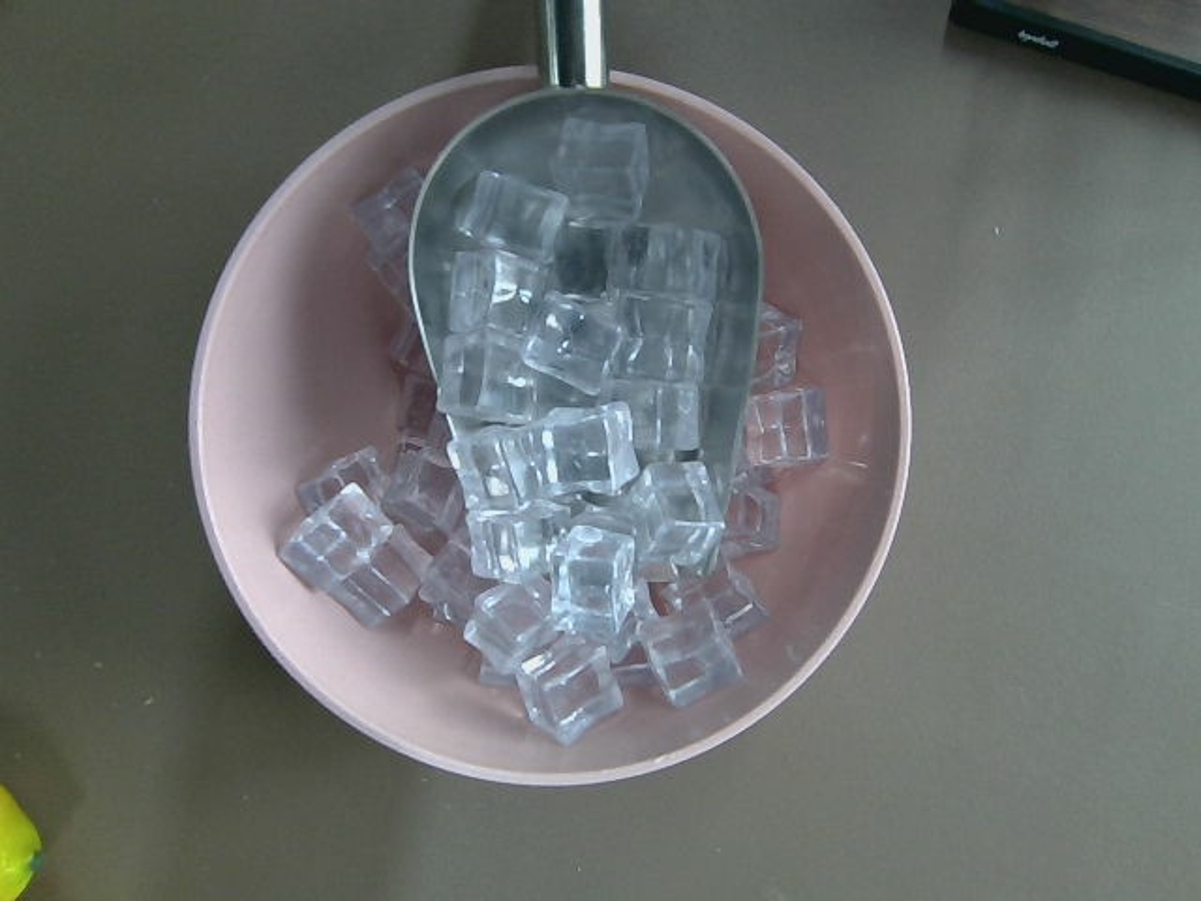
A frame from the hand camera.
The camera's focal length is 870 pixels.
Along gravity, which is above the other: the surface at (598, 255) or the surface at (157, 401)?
The surface at (598, 255).
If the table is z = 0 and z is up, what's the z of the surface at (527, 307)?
0.086 meters.
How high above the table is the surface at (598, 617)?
0.088 meters.
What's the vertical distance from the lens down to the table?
0.339 meters.
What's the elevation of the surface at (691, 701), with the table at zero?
0.077 meters.
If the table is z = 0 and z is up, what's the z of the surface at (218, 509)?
0.094 meters.
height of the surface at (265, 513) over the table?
0.072 meters.
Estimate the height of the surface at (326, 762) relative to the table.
0.000 meters.
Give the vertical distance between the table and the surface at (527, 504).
0.085 meters.
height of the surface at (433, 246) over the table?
0.088 meters.
